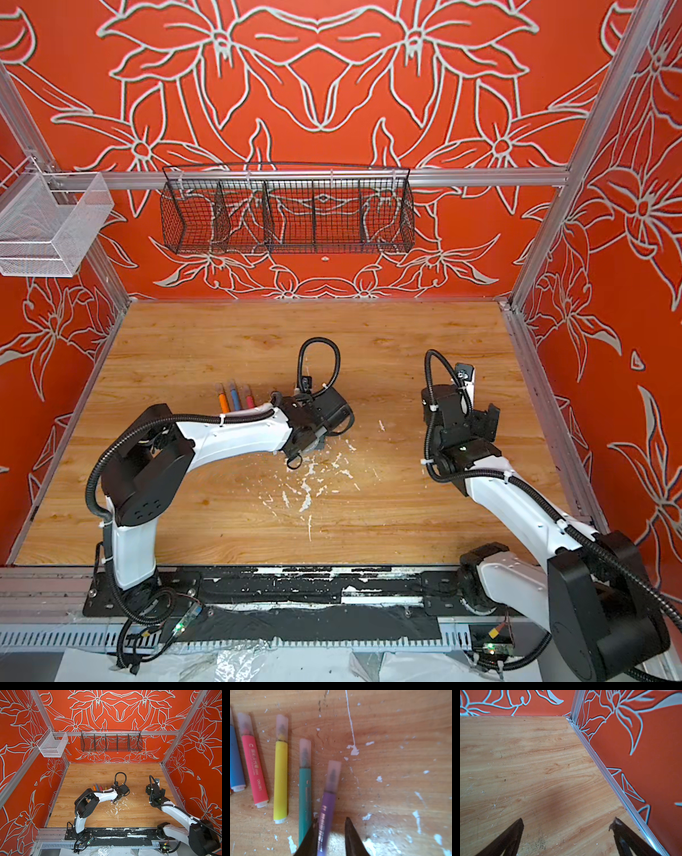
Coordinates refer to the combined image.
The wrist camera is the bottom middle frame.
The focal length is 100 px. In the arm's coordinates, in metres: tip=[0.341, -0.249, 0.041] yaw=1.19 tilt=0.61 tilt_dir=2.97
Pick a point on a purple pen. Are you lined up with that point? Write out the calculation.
Purple pen: pixel (333, 775)
Going straight down, the gripper lands at: (331, 815)
Offset right in the image ≈ 0.004 m
Offset up in the image ≈ 0.045 m
Image right, in the arm's axes = (cos(yaw), sin(yaw)) = (cos(1.19), sin(1.19)) = (0.372, 0.928)
Image up, in the arm's axes = (-sin(yaw), cos(yaw)) = (-0.928, 0.372)
Move = offset right × image right + offset up × image up = 0.004 × (0.372, 0.928) + 0.045 × (-0.928, 0.372) = (-0.040, 0.020) m
New position = tip + move = (0.341, -0.249) + (-0.040, 0.020) = (0.301, -0.229) m
Distance to move = √((-0.040)² + 0.020²) = 0.045 m
Lined up (within 0.02 m)? 0.045 ≥ 0.02, so no
